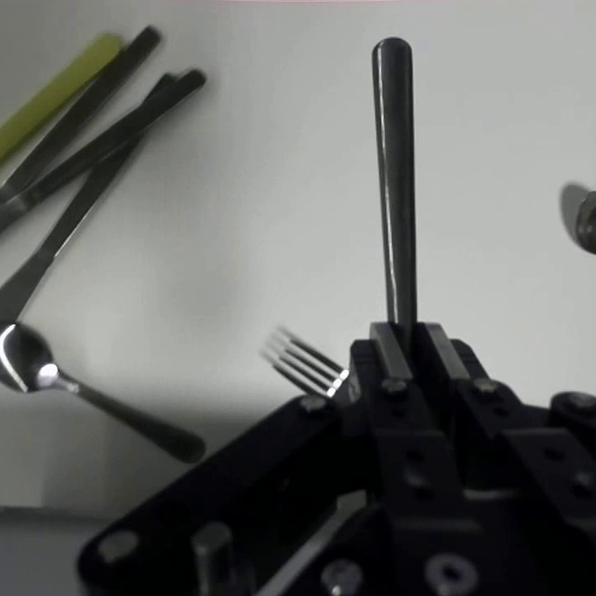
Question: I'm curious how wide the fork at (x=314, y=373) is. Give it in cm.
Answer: 2.4 centimeters

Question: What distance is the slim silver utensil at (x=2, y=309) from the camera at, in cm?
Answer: 30.3 centimeters

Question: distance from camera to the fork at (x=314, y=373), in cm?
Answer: 33.4 centimeters

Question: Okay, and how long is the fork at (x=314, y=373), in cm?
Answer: 5.0 centimeters

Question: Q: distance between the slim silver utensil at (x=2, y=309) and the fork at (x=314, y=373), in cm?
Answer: 17.5 centimeters

